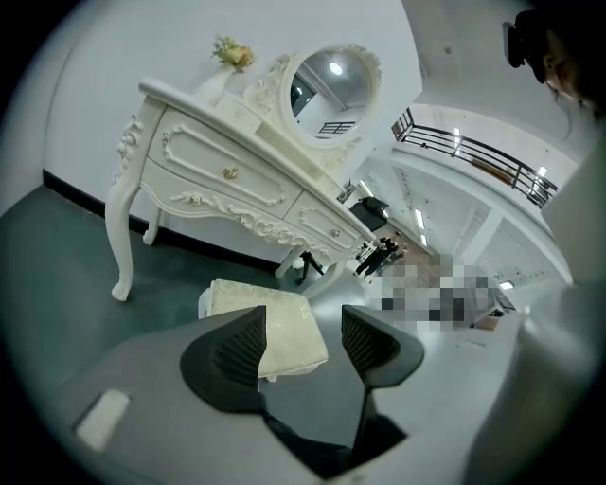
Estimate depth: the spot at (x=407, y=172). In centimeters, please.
271.5 centimeters
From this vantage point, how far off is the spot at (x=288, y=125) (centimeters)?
56.8 centimeters
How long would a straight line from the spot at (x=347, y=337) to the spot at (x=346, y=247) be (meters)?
0.569 meters
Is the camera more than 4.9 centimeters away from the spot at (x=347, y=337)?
Yep
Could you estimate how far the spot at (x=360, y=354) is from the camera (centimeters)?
6.9 centimeters
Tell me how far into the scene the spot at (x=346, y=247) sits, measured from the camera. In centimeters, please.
62.7 centimeters
